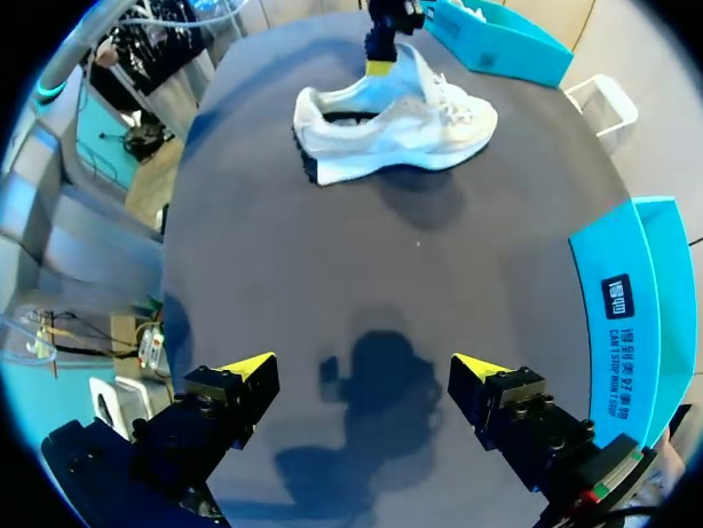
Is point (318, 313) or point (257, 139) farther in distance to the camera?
point (257, 139)

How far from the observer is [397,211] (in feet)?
0.954

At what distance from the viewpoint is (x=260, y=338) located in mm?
273

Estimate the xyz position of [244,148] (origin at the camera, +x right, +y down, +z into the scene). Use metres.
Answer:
(-0.186, -0.199, 0.352)

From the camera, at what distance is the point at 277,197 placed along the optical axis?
0.316 m

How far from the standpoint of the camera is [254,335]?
0.275 meters

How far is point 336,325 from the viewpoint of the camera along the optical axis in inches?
10.50

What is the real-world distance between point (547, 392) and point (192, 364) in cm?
50.1

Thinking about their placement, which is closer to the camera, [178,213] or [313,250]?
[313,250]

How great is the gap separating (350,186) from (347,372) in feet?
0.760

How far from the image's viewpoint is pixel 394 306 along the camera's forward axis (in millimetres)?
264

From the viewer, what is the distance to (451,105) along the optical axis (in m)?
0.231

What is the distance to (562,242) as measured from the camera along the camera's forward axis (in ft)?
0.827

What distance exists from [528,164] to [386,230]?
0.887 feet

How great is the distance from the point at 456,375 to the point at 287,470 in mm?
291

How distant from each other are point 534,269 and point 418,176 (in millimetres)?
201

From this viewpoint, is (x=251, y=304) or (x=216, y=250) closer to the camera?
(x=251, y=304)

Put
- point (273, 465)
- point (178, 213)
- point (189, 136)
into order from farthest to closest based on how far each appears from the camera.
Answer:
point (189, 136)
point (178, 213)
point (273, 465)

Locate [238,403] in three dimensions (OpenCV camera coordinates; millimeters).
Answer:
(-39, 47, 66)

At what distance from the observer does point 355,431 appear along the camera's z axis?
9.20 inches

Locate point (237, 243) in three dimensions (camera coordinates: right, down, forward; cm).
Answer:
(-15.8, -2.9, 30.8)

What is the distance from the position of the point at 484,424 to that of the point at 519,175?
35.9cm

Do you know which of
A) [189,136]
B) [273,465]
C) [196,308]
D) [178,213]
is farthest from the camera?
[189,136]
